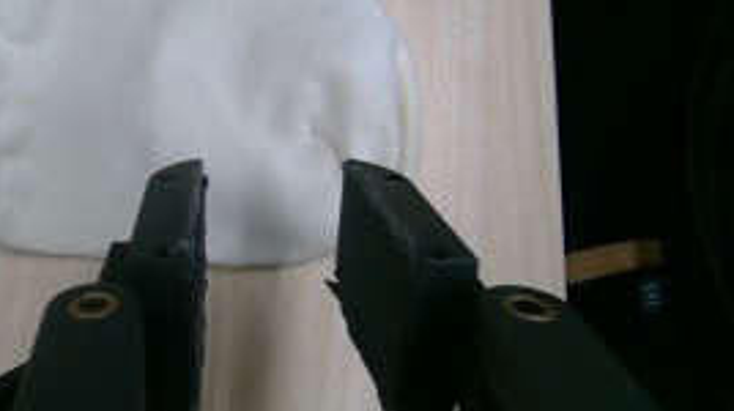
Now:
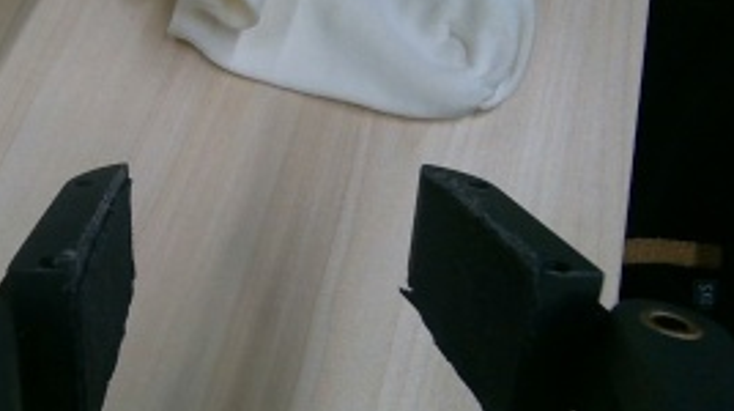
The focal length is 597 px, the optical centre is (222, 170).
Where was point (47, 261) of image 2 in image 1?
on the gripper
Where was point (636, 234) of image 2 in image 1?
[574, 247]
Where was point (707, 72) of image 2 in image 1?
[621, 37]
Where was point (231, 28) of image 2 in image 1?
[18, 191]
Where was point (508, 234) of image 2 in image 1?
on the gripper
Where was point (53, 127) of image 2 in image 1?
out of view
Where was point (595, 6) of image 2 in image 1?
[489, 47]
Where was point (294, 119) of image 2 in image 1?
hidden
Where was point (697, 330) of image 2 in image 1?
on the gripper
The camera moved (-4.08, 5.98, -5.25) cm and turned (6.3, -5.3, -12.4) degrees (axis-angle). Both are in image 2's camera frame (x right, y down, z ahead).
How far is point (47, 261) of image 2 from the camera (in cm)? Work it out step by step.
Same point in image 1: it moves with the camera, so can't triangulate
Estimated depth ≈ 7.3 cm
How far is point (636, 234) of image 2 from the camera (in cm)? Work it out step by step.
Same point in image 1: (574, 247)
Lens distortion: small
With the camera's turn undone = (574, 247) rotated by (-6.3, 5.3, 12.4) degrees = (629, 409)
Shift in y = 409 - 234 = 175 px
Pixels from centre = 409 - 170 = 239 px
Depth = (focal length · move down - pixels from centre · move ahead) / shift = (597 · 5.98 - 239 · (-5.25)) / 175 = (3570.06 - (-1254.75)) / 175 = 4824.81 / 175 = 27.6 cm
